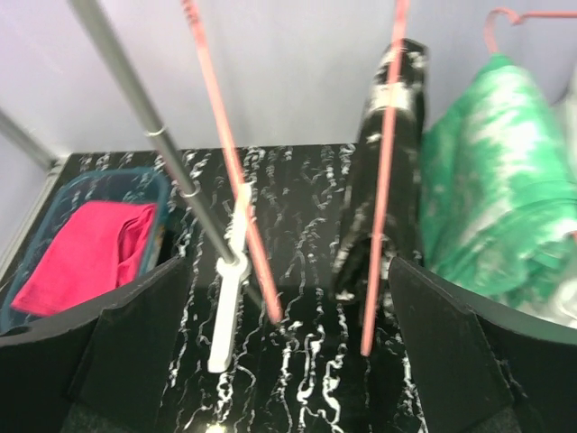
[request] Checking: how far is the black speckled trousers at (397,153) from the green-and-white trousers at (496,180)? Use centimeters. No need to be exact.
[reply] ~9 cm
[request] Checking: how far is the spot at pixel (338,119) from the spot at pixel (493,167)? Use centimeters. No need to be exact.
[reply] ~46 cm
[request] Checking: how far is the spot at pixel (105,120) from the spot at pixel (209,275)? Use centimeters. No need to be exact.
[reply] ~46 cm
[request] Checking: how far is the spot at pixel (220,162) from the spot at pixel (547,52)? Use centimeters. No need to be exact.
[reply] ~66 cm
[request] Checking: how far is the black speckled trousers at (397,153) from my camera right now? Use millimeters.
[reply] ~330 mm
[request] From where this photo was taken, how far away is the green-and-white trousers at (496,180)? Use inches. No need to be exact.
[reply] ~13 in
